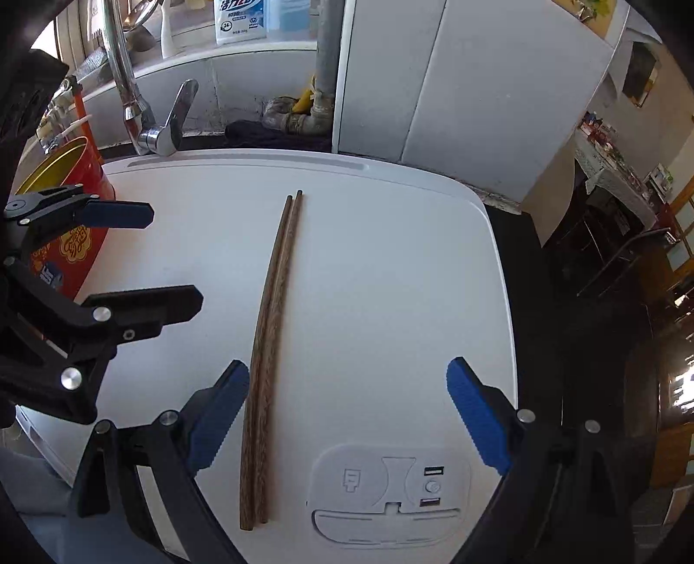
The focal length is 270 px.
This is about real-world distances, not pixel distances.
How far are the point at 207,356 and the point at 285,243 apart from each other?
10.1cm

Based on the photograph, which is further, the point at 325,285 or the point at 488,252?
the point at 488,252

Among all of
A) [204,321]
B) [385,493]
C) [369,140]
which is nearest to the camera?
[385,493]

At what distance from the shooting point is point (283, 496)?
115 millimetres

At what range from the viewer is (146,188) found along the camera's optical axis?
22.2 centimetres

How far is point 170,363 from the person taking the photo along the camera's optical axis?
14.4 centimetres

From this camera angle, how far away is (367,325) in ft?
0.570

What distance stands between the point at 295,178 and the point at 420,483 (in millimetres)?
269

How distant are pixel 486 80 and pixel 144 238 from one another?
1.263 feet

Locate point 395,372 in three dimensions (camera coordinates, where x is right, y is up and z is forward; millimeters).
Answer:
(29, -53, 160)

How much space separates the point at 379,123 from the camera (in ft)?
0.924

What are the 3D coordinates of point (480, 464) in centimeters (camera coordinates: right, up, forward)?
(8.6, -11.6, 13.1)

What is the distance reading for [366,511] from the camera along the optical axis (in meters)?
0.114

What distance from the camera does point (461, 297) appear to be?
19.1 cm

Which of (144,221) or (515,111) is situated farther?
(515,111)

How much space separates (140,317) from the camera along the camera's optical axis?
7.5 cm

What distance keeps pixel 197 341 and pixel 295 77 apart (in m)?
0.353

